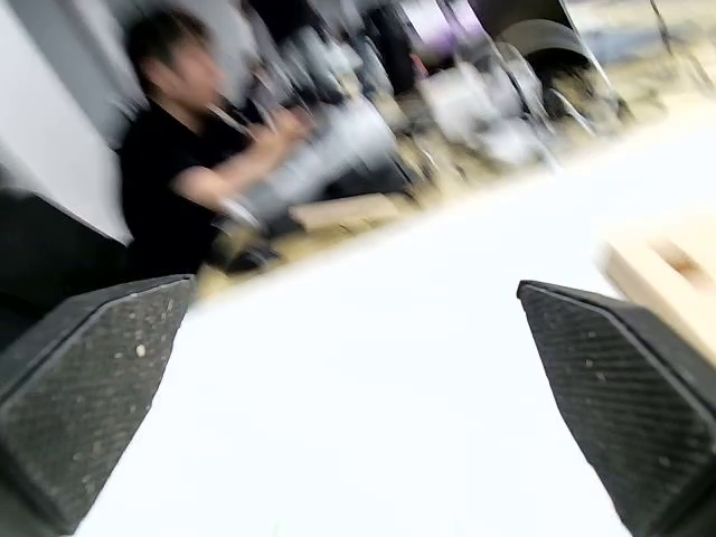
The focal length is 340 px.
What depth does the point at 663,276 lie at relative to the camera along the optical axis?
223mm

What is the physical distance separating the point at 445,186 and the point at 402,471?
41.3cm

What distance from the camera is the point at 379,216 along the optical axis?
0.50 m

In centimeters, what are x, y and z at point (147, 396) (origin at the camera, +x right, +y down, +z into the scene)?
(-4.5, 2.6, 7.3)

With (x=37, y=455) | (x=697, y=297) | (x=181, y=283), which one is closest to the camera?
(x=37, y=455)

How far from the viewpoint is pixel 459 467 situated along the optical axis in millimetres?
203

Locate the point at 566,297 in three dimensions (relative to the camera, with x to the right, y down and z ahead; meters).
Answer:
(0.047, 0.005, 0.075)

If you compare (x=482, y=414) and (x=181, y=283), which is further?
(x=482, y=414)

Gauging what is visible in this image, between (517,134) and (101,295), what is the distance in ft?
1.71

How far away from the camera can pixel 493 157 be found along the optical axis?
479mm

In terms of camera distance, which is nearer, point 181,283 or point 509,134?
point 181,283

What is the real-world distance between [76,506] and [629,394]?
0.304ft

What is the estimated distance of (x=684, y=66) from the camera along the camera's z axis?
1.785ft

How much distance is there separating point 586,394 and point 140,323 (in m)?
0.09

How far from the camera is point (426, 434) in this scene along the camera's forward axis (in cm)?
22.6

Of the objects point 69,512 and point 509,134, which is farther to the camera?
point 509,134

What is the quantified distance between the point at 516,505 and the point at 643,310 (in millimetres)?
166

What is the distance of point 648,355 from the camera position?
5.3 cm

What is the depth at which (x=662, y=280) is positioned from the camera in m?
0.22

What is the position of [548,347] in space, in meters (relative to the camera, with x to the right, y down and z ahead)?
(0.047, 0.017, 0.082)

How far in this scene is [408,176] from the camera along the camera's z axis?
54.8 centimetres

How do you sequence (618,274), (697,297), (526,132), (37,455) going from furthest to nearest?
(526,132)
(618,274)
(697,297)
(37,455)

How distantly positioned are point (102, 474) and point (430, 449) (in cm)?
19.9
